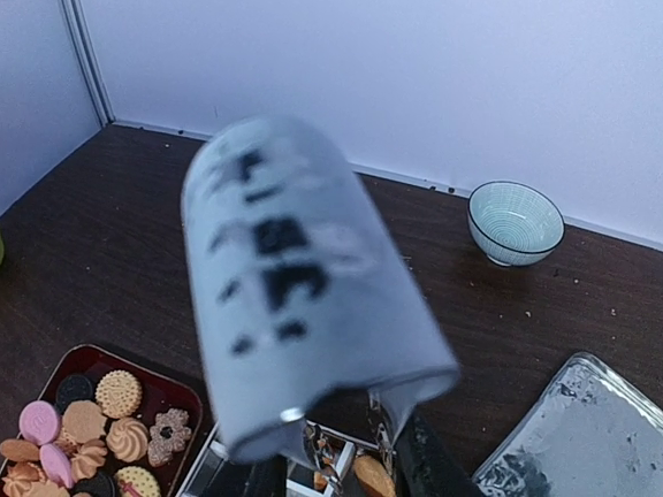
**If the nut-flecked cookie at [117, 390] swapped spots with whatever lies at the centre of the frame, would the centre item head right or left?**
left

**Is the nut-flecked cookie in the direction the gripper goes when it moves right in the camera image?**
no

